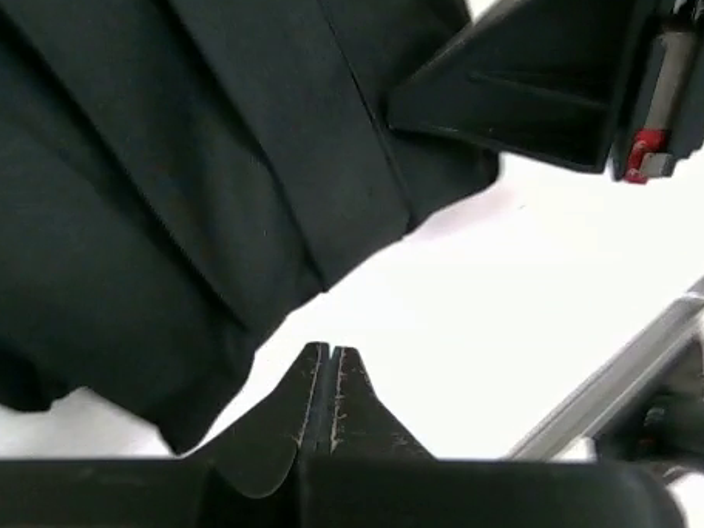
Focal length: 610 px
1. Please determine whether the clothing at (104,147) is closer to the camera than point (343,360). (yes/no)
no
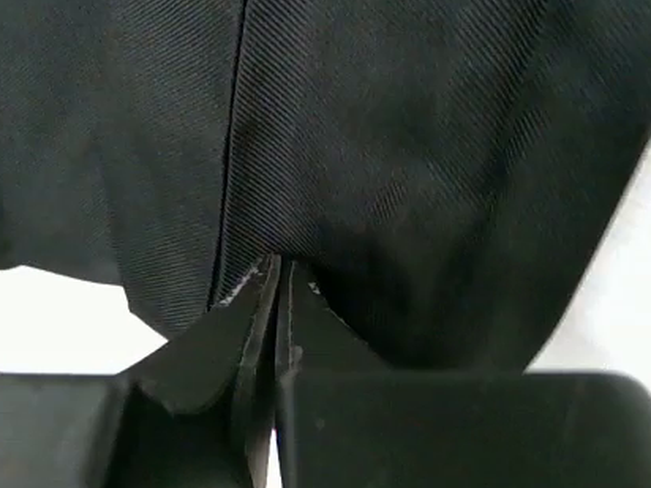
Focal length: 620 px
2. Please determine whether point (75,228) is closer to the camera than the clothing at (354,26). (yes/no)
no
